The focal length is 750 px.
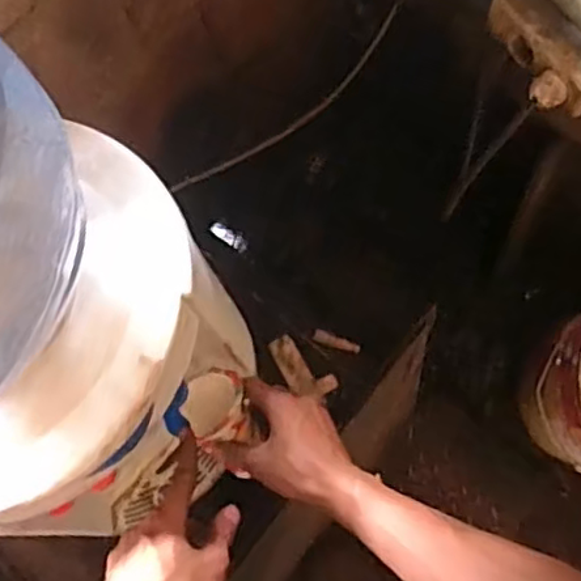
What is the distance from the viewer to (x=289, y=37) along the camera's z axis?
1187mm

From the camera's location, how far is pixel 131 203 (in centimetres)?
55.0

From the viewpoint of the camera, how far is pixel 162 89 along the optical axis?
1054 millimetres

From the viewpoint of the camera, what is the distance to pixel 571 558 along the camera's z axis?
128.0 cm

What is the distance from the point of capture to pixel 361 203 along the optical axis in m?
1.51

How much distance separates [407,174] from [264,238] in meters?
0.33

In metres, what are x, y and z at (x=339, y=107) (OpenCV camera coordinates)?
(0.099, -0.369, 1.474)

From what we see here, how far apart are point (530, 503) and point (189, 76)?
94.0 centimetres

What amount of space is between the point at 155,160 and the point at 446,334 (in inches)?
26.23

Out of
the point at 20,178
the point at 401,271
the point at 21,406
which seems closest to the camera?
the point at 20,178

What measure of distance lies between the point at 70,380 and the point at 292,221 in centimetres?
108.6

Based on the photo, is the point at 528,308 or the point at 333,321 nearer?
the point at 528,308

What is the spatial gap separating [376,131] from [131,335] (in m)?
1.05

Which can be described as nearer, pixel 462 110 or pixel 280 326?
pixel 462 110

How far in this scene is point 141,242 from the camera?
538 millimetres

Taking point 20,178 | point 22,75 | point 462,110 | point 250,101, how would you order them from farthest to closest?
point 462,110
point 250,101
point 22,75
point 20,178

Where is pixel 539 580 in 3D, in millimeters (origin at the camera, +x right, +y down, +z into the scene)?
(137, 157, 413)

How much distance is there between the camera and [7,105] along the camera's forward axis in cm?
35.0

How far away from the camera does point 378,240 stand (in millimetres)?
1513

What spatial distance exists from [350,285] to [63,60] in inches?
33.06

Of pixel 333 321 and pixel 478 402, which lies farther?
pixel 333 321

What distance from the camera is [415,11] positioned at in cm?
133.9

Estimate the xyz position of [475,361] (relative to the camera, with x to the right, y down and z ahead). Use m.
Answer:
(0.358, 0.135, 1.430)
